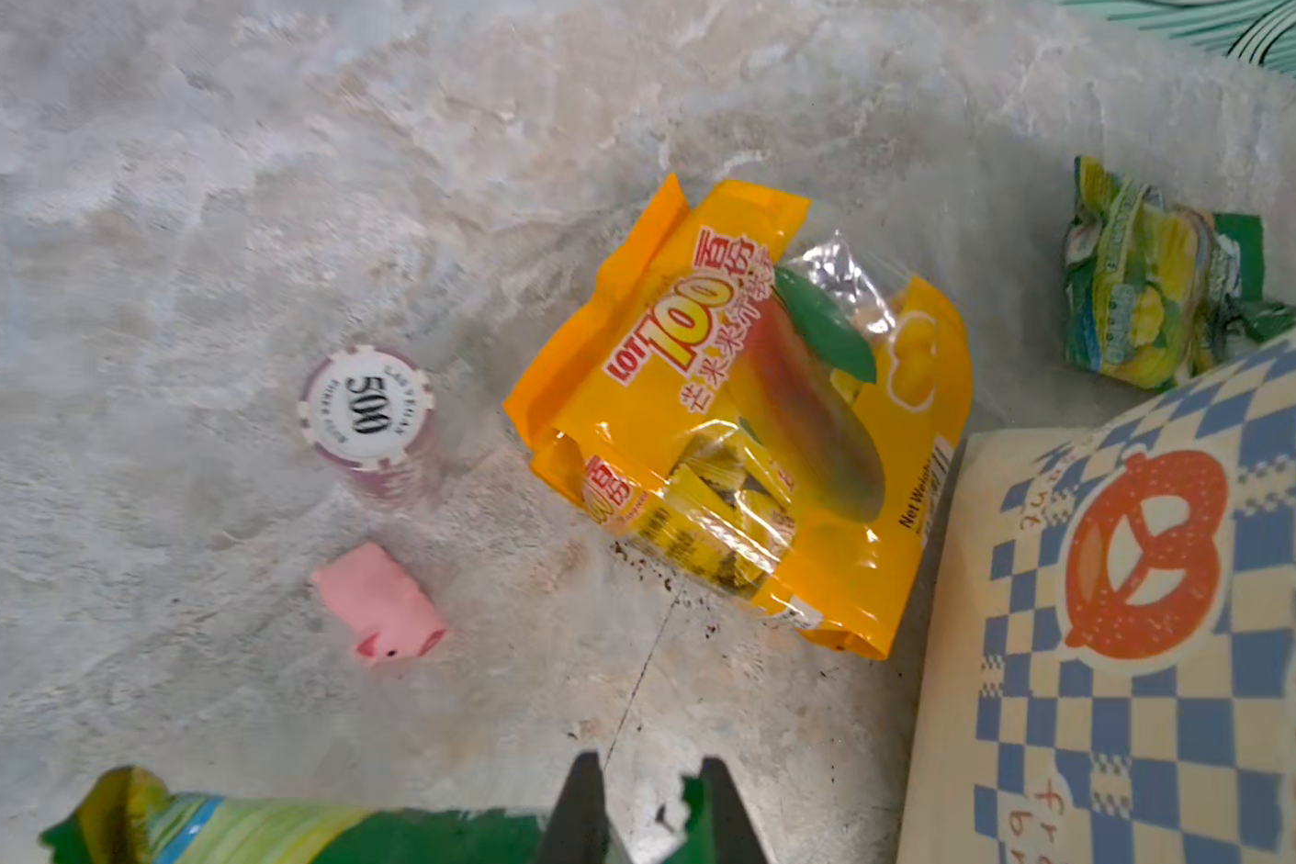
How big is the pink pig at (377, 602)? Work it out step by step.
True size ≈ 4.2 cm
Endpoints: (345, 553), (414, 656)
Size in pixels = √((414 - 345)² + (656 - 553)²) = 124 px
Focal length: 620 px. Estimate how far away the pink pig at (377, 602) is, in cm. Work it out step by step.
Distance from the camera = focal length × true size / size in pixels = 620 × 4.2 / 124 = 21.0 cm
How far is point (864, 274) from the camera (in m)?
0.238
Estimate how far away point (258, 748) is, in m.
0.217
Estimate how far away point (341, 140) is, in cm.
29.8
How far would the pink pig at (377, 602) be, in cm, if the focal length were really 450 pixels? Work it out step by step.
Distance from the camera = focal length × true size / size in pixels = 450 × 4.2 / 124 = 15.2 cm
